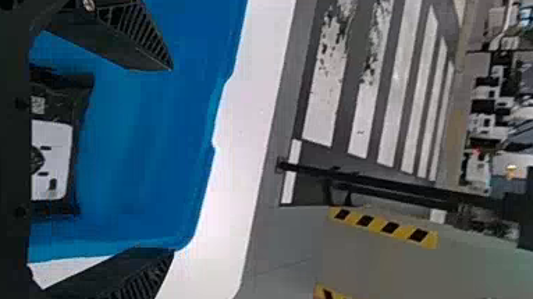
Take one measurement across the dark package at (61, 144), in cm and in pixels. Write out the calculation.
True size ≈ 12.7 cm
Edges: (61, 75), (61, 214)
Apparent size = 214 - 75 = 139 px
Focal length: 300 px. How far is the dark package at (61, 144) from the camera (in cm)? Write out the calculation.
Depth = focal length × true size / apparent size = 300 × 12.7 / 139 = 27.4 cm
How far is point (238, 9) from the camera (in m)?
0.347
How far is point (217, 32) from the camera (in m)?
0.349
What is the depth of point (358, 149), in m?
2.644
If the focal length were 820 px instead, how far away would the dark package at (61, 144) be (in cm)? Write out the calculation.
Depth = focal length × true size / apparent size = 820 × 12.7 / 139 = 74.9 cm
